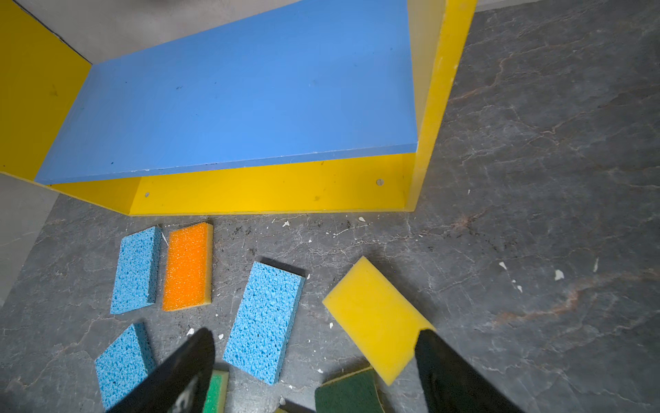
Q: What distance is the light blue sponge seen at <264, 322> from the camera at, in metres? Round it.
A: Its depth is about 0.29m.
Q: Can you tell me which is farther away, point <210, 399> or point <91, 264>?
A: That's point <91, 264>.
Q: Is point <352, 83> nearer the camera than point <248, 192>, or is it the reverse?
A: It's point <352, 83>.
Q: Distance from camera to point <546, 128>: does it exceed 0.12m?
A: yep
